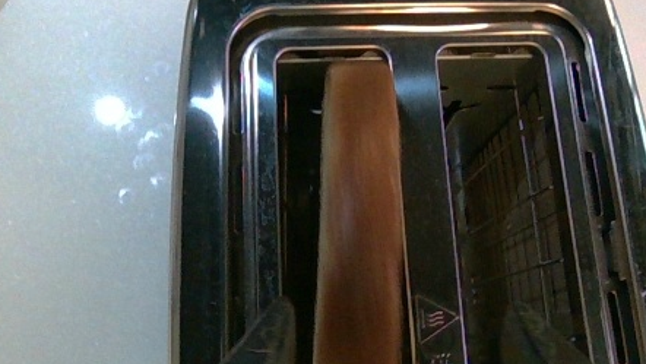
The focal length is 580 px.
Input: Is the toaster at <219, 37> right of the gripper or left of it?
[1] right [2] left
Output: 2
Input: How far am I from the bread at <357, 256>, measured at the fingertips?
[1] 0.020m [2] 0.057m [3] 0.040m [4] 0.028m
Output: 2
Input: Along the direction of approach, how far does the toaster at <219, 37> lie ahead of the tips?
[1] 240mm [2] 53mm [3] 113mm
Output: 3
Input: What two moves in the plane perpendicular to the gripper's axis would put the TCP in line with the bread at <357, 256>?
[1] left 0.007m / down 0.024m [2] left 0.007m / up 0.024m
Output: 1
